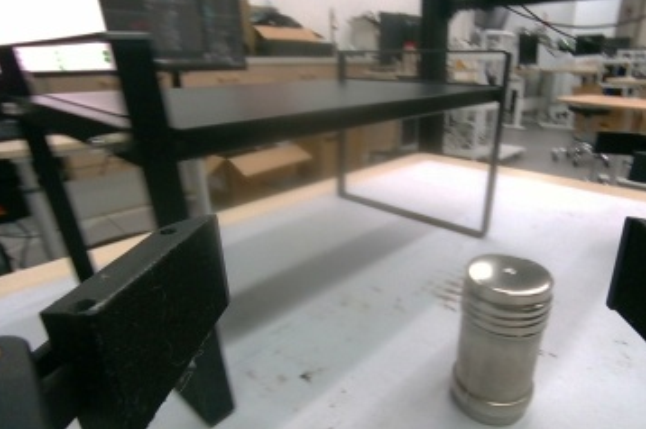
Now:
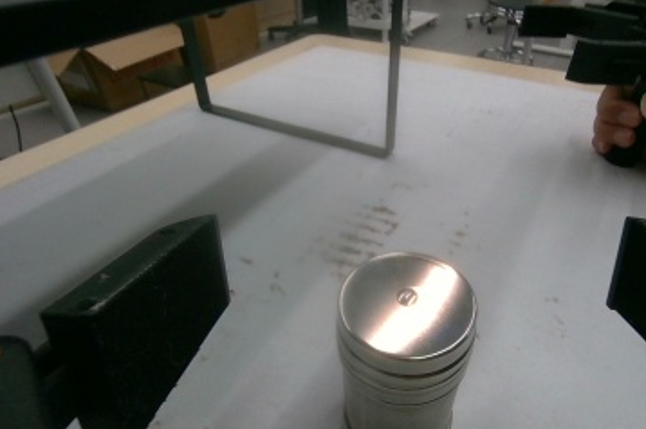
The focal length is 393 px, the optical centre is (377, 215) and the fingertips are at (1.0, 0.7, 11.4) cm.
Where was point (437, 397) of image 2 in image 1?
[526, 334]
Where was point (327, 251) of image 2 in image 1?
[435, 290]
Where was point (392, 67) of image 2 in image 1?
[491, 176]
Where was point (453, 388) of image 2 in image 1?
[537, 333]
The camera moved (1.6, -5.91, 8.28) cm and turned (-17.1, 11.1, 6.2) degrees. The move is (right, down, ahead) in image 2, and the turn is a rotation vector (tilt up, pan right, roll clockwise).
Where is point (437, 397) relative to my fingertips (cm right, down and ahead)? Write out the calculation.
In image 1: (526, 334)
Lens distortion: small
With the camera's turn undone = (526, 334) rotated by (17.1, -11.1, -6.2) degrees = (445, 199)
Disparity in y = 199 - 397 = -198 px
Pixels from centre = 199 - 215 = -16 px
Depth = (focal length · move down - pixels from centre · move ahead) / disparity = (393 · (-5.91) - (-16) · 8.28) / (-198) = (-2322.63 - (-132.48)) / (-198) = -2190.15 / (-198) = 11.1 cm
Right of the camera = (x - centre x) · depth / focal length = (437 - 377) · 11.1 / 393 = 1.7 cm
Down from the camera = (y - centre y) · depth / focal length = (397 - 215) · 11.1 / 393 = 5.1 cm
Offset = (right, down, depth) - fingertips = (1.7, 5.1, 11.1) - (1.0, 0.7, 11.4) = (0.7, 4.4, -0.3) cm
Between the fingers? no
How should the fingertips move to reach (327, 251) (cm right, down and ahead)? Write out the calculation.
In image 1: (435, 290)
Lens distortion: small
With the camera's turn undone = (435, 290) rotated by (17.1, -11.1, -6.2) degrees = (359, 169)
Disparity in y = 169 - 251 = -82 px
Pixels from centre = 169 - 215 = -46 px
Depth = (focal length · move down - pixels from centre · move ahead) / disparity = (393 · (-5.91) - (-46) · 8.28) / (-82) = (-2322.63 - (-380.88)) / (-82) = -1941.75 / (-82) = 23.7 cm
Right of the camera = (x - centre x) · depth / focal length = (327 - 377) · 23.7 / 393 = -3.0 cm
Down from the camera = (y - centre y) · depth / focal length = (251 - 215) · 23.7 / 393 = 2.2 cm
Offset = (right, down, depth) - fingertips = (-3.0, 2.2, 23.7) - (1.0, 0.7, 11.4) = (-4.0, 1.5, 12.3) cm
Between the fingers? no
